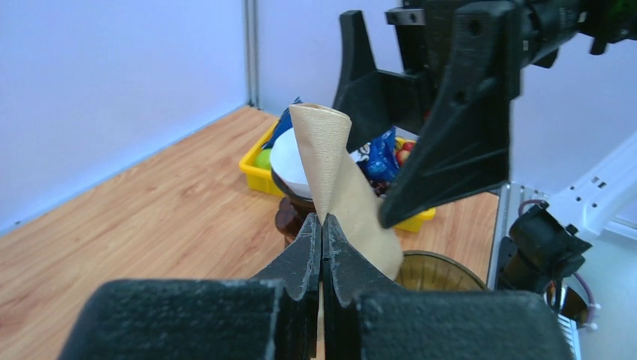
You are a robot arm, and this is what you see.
Operator: Tell me the distance from the viewpoint to point (502, 109). Reply in plain English.
Robot: The distance between the lens and point (502, 109) is 0.168 meters.
Operator: Tell me the distance from the viewpoint to point (263, 40). Reply in plain English.
Robot: The distance between the lens and point (263, 40) is 0.886 meters.
Operator: Tell me the distance from the viewpoint to point (290, 131). Reply in plain English.
Robot: The distance between the lens and point (290, 131) is 0.388 meters.
Operator: Tell me the distance from the viewpoint to point (445, 246). Reply in plain English.
Robot: The distance between the lens and point (445, 246) is 0.589 meters.
Operator: Tell me the distance from the viewpoint to point (264, 244). Reply in plain English.
Robot: The distance between the lens and point (264, 244) is 0.551 meters.
Operator: Tell me the distance from the viewpoint to point (60, 187). Reply in plain English.
Robot: The distance between the lens and point (60, 187) is 0.586 meters.
